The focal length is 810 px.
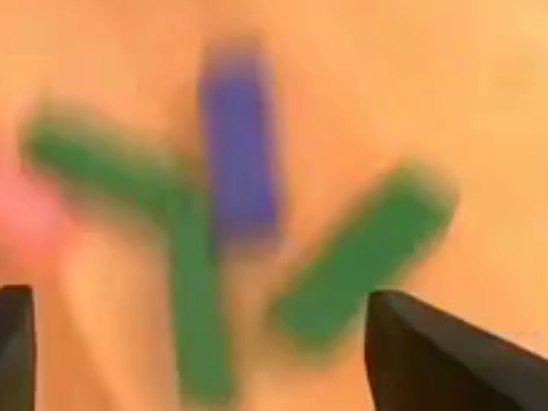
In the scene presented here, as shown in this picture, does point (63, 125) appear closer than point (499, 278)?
No

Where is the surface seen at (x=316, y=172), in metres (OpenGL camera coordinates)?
(0.015, 0.013, -0.309)

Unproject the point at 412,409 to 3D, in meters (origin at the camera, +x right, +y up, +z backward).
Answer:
(0.016, -0.024, -0.097)

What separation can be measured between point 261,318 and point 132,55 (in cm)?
13.4

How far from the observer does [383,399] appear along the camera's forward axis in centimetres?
10.6

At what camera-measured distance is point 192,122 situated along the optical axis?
0.327 meters

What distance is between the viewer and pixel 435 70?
12.61 inches

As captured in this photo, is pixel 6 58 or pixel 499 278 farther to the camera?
pixel 6 58

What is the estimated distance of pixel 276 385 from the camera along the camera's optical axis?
0.276 metres

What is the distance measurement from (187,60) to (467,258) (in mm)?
140

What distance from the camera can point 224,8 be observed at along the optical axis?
0.350 meters

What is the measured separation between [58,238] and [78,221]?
10 millimetres

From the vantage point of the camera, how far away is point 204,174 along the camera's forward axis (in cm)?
31.4

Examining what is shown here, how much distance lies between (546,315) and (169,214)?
0.129m

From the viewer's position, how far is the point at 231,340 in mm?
279

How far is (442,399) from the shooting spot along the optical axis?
0.298ft

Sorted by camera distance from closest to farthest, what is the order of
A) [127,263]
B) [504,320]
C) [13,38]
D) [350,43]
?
[504,320] < [127,263] < [350,43] < [13,38]

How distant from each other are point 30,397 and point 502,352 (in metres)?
0.054

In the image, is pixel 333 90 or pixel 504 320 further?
pixel 333 90

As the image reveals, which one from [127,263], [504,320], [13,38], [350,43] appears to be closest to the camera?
[504,320]

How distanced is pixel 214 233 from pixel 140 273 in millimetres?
35

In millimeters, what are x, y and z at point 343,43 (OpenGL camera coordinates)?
(27, 66, -333)

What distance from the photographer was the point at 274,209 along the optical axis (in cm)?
29.0
